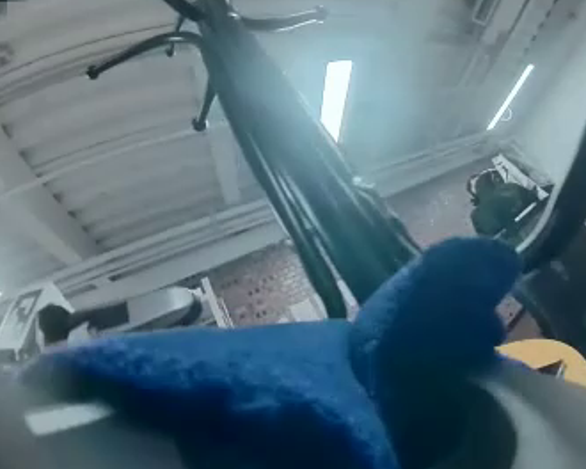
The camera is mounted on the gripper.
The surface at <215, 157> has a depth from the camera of 2.20m.
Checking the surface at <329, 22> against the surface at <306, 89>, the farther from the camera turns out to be the surface at <306, 89>.
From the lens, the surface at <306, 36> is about 1.80m away.
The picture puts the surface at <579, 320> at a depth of 0.67m.
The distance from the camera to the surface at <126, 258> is 2.55m.
